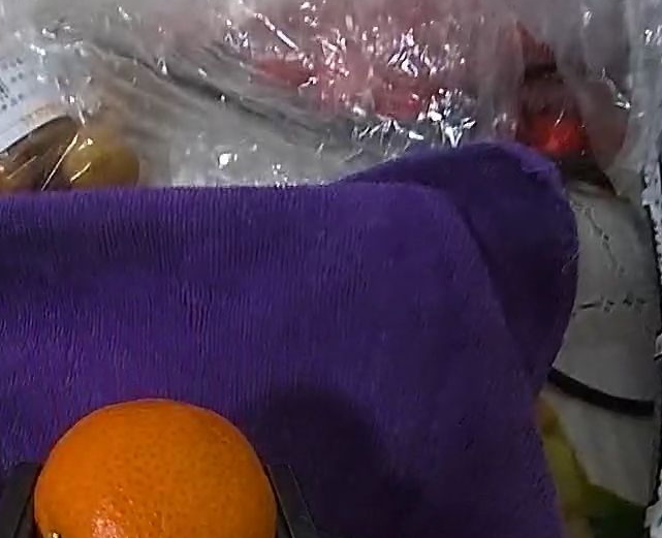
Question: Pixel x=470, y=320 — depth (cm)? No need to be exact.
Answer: approx. 14 cm

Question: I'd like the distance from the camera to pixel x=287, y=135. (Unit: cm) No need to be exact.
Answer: approx. 19 cm

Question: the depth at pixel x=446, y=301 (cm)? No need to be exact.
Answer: approx. 14 cm

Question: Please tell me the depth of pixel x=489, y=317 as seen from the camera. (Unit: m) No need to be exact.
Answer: approx. 0.14 m

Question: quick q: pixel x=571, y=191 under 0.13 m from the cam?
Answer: nope

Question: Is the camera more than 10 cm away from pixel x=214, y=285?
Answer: yep

